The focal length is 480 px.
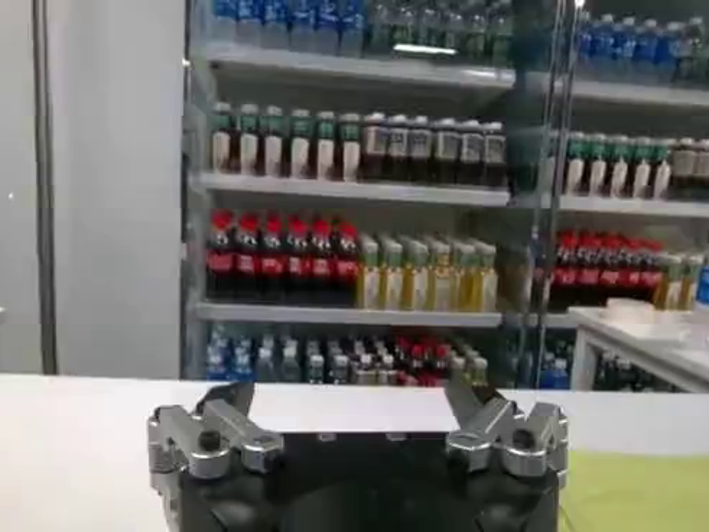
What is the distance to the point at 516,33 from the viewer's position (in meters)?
1.43

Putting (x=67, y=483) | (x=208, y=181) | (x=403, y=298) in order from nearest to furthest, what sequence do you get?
(x=67, y=483) < (x=208, y=181) < (x=403, y=298)

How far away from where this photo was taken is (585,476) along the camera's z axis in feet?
1.55

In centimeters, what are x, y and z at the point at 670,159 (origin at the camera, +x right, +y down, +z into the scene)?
(98.3, -33.0, 154.6)

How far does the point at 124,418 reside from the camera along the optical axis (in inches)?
20.13

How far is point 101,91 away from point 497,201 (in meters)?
1.47

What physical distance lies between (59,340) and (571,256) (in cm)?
189.6

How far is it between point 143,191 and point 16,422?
145.4cm

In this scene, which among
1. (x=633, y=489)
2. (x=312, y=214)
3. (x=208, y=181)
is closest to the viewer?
(x=633, y=489)

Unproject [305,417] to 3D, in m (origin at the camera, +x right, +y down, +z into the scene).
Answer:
(-0.058, 0.177, 0.553)

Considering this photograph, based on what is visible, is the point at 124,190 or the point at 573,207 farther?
the point at 124,190

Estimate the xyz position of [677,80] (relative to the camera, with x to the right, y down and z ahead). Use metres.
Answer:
(1.018, -0.585, 1.571)

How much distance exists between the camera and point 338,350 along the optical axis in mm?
1474

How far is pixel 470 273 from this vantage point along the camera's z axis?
1442 millimetres

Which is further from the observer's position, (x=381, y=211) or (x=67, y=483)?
(x=381, y=211)

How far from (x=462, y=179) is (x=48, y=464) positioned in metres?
1.28

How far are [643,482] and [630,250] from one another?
1244mm

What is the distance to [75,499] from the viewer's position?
375mm

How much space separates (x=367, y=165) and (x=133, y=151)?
966 millimetres

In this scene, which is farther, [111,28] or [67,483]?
[111,28]

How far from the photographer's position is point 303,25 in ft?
4.38

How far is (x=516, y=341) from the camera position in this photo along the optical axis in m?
1.40

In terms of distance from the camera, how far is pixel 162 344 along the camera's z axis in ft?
6.15
